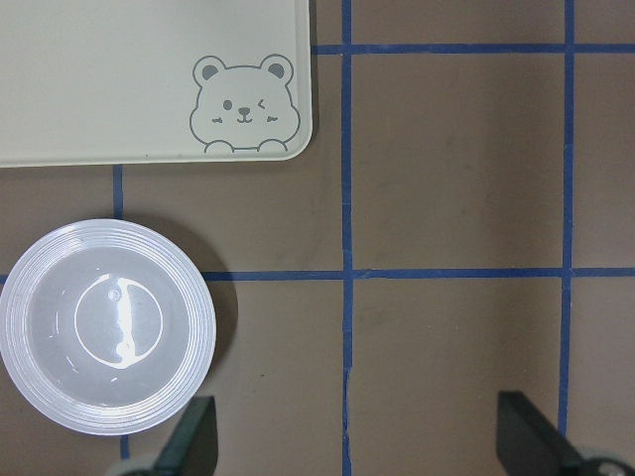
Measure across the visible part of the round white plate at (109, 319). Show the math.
True size ≈ 22.3 cm
Opposite edges: (107, 219), (107, 434)
Size in pixels = 434 − 219 = 215 px
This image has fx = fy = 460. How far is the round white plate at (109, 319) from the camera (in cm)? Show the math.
Distance from the camera = focal length × true size ÷ size in pixels = 460 × 22.3 ÷ 215 = 47.7 cm
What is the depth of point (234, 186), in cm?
49.2
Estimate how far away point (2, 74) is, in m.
0.48
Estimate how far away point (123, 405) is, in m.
0.48
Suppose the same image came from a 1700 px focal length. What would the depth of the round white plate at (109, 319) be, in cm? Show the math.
Distance from the camera = focal length × true size ÷ size in pixels = 1700 × 22.3 ÷ 215 = 176.3 cm
